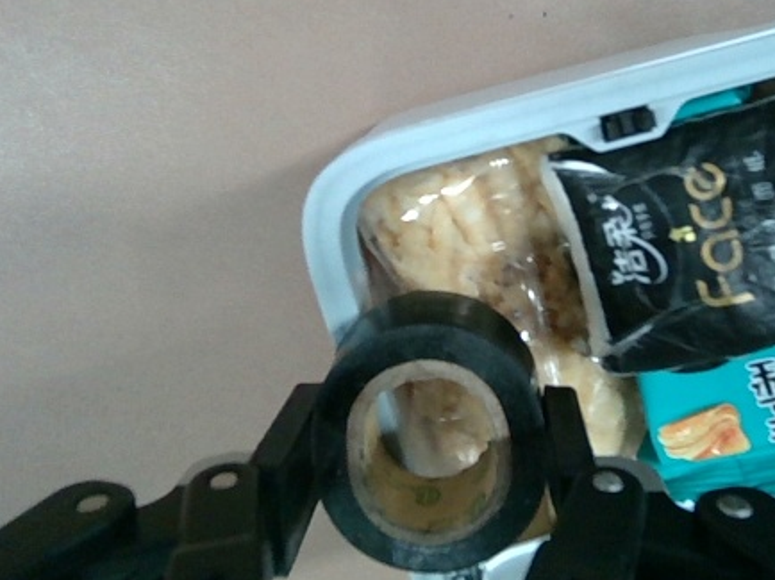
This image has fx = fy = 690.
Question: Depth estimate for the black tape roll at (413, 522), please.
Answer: I'd say 5.7 inches.

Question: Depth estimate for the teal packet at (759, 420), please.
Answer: I'd say 6.9 inches.

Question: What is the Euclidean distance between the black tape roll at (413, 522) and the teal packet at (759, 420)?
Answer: Just about 3.6 inches.

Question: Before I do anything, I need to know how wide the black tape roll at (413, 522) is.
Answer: I'd say 1.8 inches.

